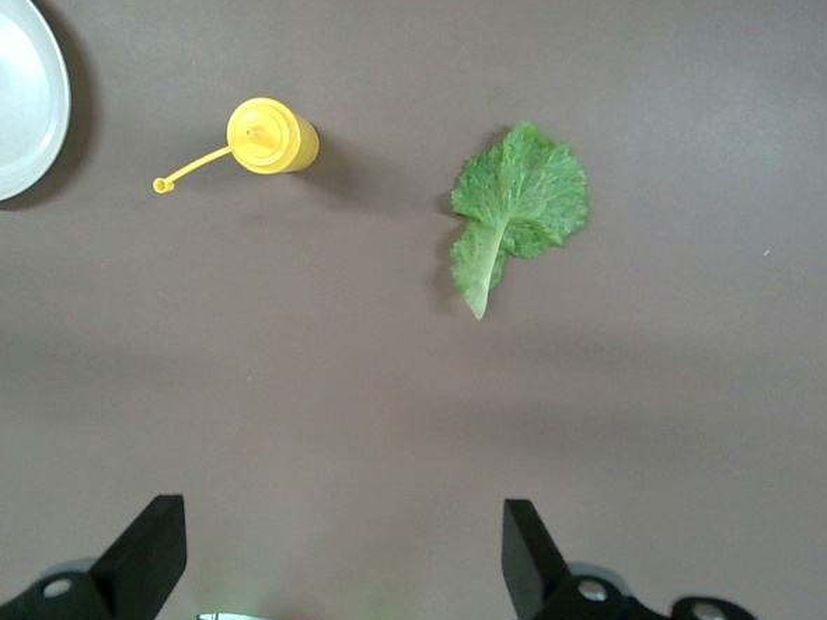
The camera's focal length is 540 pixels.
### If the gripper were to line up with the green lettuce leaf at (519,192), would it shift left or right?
For the green lettuce leaf at (519,192), it's right.

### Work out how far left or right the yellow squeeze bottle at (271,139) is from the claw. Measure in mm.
Just about 59 mm to the left.

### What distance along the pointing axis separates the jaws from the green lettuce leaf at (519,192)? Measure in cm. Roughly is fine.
Still 33 cm.

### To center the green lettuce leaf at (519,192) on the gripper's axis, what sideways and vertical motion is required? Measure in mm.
Go 133 mm to the right and 130 mm up.

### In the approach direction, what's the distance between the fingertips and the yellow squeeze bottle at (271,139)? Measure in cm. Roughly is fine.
Something like 20 cm.

